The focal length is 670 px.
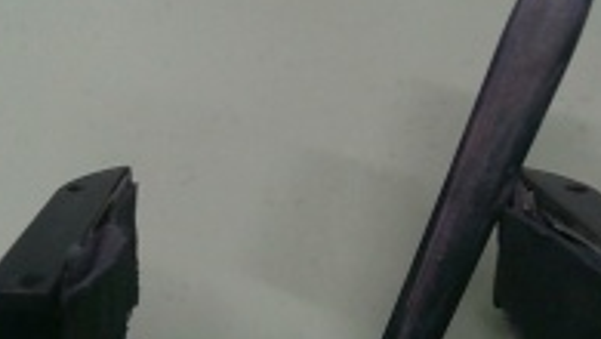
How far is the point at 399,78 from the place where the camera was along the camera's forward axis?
137mm

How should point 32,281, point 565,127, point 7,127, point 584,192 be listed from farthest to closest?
point 7,127 → point 565,127 → point 584,192 → point 32,281

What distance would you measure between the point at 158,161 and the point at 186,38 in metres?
0.030

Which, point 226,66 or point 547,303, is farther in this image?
point 226,66

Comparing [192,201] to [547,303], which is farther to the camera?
[192,201]

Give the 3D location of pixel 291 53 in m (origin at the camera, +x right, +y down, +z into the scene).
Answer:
(-0.002, -0.025, 0.144)

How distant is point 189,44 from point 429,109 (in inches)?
2.19

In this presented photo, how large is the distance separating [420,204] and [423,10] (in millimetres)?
41

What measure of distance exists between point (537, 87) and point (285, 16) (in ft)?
0.240

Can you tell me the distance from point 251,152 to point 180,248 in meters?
0.025

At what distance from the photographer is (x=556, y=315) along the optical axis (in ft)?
0.277

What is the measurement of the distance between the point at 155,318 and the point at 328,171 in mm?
46

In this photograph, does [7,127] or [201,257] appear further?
[7,127]

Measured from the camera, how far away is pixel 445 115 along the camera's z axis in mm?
133

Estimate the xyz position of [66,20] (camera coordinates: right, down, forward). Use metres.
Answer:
(-0.057, -0.037, 0.161)

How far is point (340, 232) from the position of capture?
5.12 inches

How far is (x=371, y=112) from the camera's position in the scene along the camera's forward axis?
13.6 centimetres

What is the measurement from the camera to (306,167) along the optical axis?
0.445 feet

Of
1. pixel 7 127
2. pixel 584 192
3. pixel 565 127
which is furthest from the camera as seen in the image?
pixel 7 127

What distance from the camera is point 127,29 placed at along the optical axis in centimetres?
15.6

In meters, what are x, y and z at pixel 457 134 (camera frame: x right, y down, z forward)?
(0.030, -0.007, 0.131)

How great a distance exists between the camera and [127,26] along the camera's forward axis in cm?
15.6

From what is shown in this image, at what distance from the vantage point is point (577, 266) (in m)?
0.080
